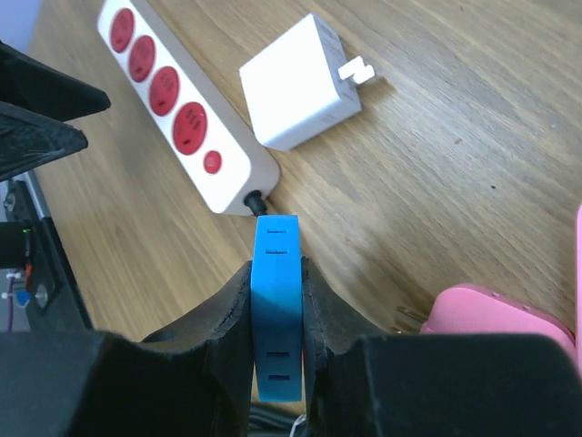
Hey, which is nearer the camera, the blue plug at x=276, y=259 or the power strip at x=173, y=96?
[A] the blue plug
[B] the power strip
[A] the blue plug

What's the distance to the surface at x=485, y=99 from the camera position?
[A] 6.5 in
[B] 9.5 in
[A] 6.5 in

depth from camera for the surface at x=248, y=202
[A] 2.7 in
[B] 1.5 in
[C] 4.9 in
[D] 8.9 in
[D] 8.9 in

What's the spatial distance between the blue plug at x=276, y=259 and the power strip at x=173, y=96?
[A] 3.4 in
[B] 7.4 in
[B] 7.4 in

